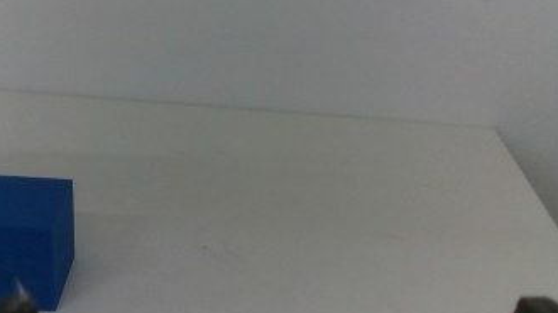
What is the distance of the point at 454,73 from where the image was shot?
0.648 m

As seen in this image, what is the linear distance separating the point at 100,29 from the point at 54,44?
0.042 m

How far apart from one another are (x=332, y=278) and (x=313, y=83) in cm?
24.4

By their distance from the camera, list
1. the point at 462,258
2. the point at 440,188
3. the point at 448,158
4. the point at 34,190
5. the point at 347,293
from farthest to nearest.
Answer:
the point at 448,158
the point at 440,188
the point at 462,258
the point at 347,293
the point at 34,190

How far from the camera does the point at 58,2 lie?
0.612 m

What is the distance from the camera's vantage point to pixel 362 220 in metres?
0.508

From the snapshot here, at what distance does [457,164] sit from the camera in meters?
0.601

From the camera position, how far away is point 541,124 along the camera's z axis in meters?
0.670

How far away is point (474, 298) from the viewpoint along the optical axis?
0.440m

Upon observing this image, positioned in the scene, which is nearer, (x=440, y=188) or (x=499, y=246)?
(x=499, y=246)

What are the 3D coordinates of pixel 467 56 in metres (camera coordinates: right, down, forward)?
(0.155, -0.082, 0.642)

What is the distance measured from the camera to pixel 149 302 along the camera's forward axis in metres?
0.404

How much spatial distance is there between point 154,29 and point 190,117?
78mm

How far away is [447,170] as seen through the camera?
58.9cm

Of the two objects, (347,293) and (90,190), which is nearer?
(347,293)

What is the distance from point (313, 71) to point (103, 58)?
0.177 m

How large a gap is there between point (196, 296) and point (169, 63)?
10.86 inches

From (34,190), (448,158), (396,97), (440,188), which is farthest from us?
(396,97)

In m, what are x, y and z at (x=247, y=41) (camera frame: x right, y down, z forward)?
(-0.026, -0.095, 0.630)

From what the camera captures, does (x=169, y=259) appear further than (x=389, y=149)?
No

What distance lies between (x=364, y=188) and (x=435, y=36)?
162 mm

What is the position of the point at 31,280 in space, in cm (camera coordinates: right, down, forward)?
(-12.4, 6.2, 37.5)

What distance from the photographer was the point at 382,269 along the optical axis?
457 millimetres
